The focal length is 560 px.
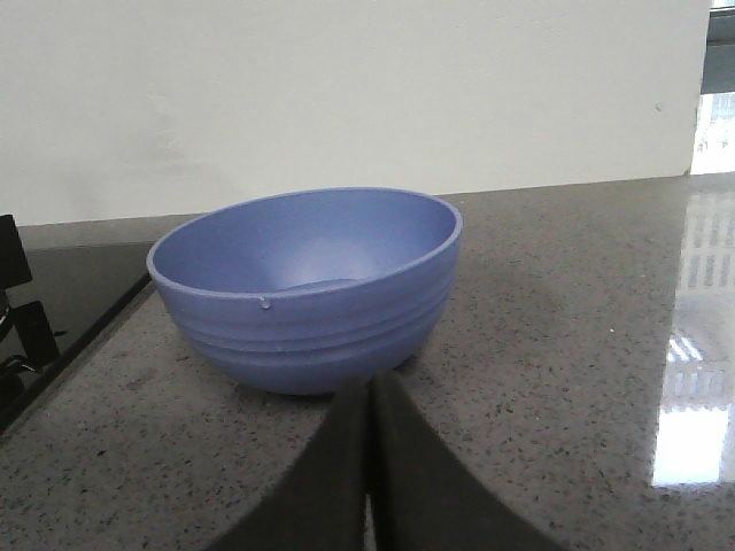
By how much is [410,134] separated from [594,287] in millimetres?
275

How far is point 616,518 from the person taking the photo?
0.192 metres

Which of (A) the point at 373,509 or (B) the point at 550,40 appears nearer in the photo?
(A) the point at 373,509

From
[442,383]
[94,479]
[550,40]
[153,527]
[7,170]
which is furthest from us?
[7,170]

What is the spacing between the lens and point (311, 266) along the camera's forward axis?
0.349 m

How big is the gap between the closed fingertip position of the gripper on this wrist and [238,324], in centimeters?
11.0

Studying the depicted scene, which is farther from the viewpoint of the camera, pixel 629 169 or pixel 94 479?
pixel 629 169

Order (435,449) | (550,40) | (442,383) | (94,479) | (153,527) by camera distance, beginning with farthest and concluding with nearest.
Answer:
(550,40) > (442,383) > (94,479) > (153,527) > (435,449)

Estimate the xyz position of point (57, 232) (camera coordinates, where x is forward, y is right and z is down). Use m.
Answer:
(0.561, -0.311, -0.031)

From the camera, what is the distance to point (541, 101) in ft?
1.806

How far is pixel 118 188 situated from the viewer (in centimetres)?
57.8

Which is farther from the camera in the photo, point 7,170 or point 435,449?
point 7,170

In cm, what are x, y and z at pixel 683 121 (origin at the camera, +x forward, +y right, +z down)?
(55.7, 30.6, -14.0)

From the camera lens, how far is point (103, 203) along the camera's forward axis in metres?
0.584

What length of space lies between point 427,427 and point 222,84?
0.514 m

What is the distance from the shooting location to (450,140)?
56.5 centimetres

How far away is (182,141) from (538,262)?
0.366 metres

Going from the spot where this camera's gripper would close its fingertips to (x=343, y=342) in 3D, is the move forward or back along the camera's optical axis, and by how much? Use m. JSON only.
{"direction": "forward", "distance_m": 0.100}

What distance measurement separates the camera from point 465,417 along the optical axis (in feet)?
0.806

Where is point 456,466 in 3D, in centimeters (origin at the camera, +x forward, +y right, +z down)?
(7.9, 1.2, 2.8)

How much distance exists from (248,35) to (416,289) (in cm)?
39.7

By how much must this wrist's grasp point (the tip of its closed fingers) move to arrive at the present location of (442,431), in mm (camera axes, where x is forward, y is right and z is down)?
(121, 29, 39)

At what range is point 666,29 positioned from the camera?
20.65 inches

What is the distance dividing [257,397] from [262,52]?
1.216ft

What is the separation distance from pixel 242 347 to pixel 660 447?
0.549 ft

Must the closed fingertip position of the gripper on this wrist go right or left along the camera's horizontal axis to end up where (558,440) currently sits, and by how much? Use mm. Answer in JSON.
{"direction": "right", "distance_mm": 75}

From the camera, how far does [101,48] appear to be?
0.526 m
